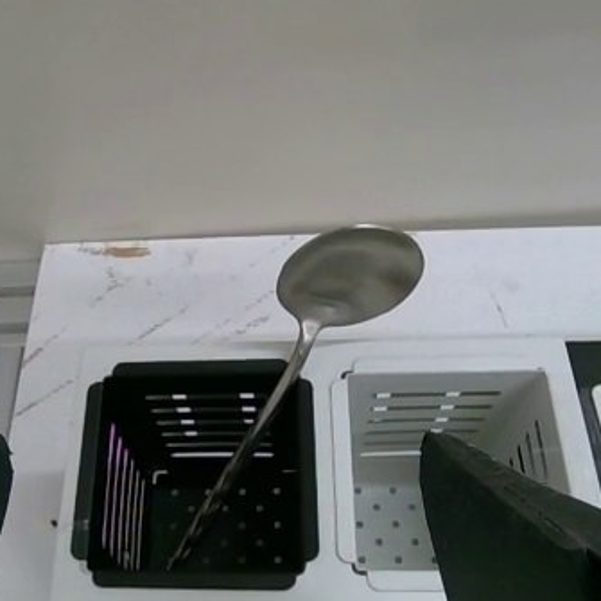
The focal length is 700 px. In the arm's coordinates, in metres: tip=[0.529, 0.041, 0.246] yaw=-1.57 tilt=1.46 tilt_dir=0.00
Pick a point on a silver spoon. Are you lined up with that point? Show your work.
Silver spoon: pixel (348, 273)
Spot straight below the gripper: (237, 579)
Offset right in the picture ≈ 0.041 m
Offset up in the picture ≈ 0.086 m
Picture right, in the arm's axes = (cos(yaw), sin(yaw)) = (cos(-1.57), sin(-1.57)) = (0.001, -1.000)
Picture up, in the arm's axes = (-sin(yaw), cos(yaw)) = (1.000, 0.001)
Move = offset right · picture right + offset up · picture up = 0.041 · (0.001, -1.000) + 0.086 · (1.000, 0.001) = (0.086, -0.041) m
Goal = tip + move = (0.529, 0.041) + (0.086, -0.041) = (0.615, 0.000) m
Length of the move = √(0.086² + (-0.041)²) = 0.095 m
Lined up (within 0.02 m)? 0.095 ≥ 0.02, so no
